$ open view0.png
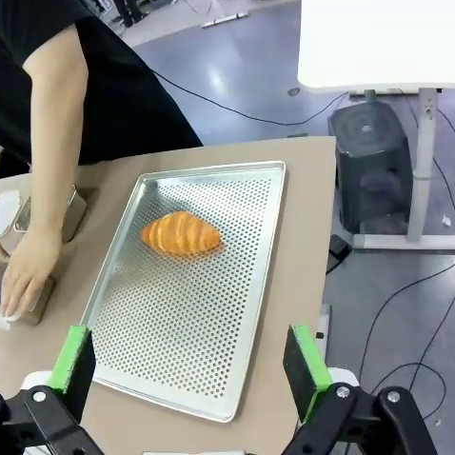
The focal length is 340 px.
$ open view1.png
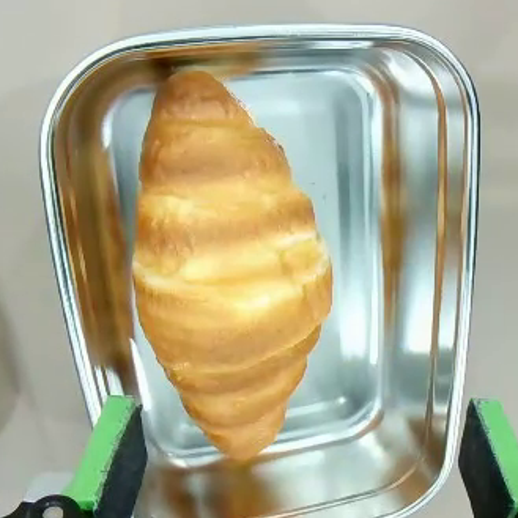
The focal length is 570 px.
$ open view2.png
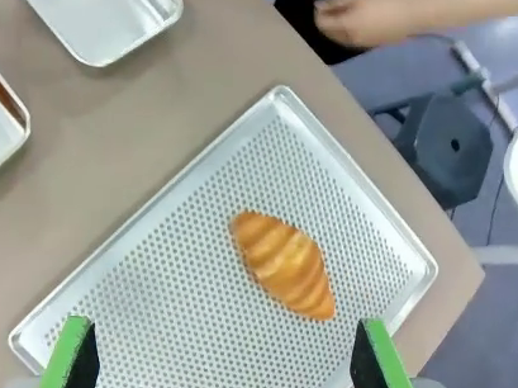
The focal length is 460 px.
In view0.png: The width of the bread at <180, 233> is 72 mm.
